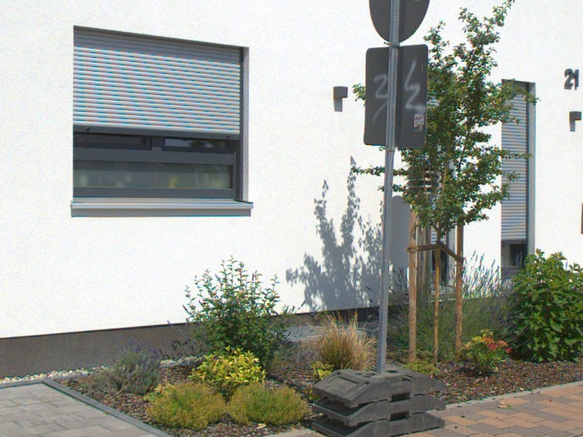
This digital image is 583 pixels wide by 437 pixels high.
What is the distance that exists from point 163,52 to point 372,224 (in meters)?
2.74

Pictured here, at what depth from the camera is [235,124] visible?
859 cm

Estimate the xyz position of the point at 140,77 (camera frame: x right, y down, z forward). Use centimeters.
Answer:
(-130, -116, 802)

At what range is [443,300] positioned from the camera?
26.3 feet

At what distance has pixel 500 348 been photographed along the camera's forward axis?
759 centimetres

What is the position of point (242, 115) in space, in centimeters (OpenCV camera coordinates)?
(-45, -90, 862)

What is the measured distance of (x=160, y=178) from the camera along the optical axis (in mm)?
8251

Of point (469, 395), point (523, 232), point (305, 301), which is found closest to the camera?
point (469, 395)

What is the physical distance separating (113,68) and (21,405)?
9.08 feet

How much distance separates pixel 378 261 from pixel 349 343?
6.69 feet

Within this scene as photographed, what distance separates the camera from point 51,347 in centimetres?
745

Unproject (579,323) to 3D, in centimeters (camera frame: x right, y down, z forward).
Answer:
(257, 89, 827)

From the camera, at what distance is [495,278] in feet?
28.4

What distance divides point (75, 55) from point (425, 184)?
3.14 m

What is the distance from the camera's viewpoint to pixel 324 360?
7.78m

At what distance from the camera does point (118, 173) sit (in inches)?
316

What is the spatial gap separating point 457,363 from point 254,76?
307 cm

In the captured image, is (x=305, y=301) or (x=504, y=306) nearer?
(x=504, y=306)

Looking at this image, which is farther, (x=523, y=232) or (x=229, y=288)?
(x=523, y=232)

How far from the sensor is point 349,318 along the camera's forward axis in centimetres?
914

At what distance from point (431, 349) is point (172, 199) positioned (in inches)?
103

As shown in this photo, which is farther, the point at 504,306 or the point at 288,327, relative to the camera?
the point at 504,306

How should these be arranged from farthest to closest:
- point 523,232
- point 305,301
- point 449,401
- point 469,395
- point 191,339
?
1. point 523,232
2. point 305,301
3. point 191,339
4. point 469,395
5. point 449,401
